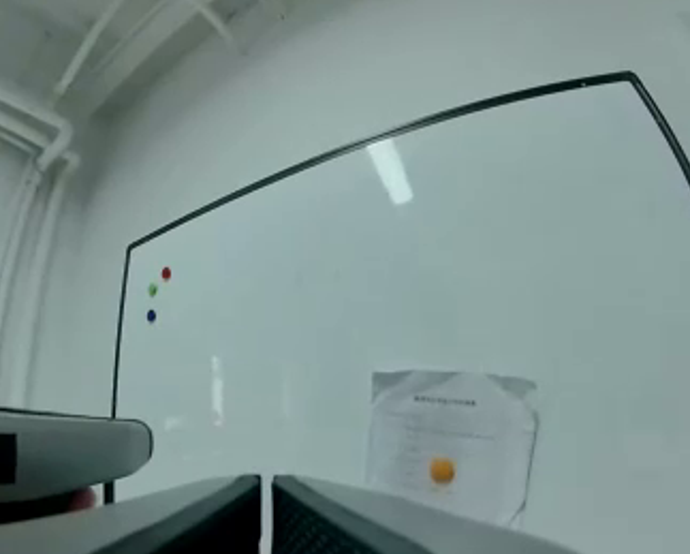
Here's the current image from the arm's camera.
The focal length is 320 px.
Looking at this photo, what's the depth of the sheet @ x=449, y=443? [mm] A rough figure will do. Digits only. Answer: 379
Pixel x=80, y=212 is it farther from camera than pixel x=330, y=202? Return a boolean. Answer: True
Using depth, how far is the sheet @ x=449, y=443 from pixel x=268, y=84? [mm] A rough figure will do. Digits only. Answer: 1382
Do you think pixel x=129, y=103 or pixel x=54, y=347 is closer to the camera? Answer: pixel x=54, y=347
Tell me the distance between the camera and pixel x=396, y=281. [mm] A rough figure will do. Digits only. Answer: 470
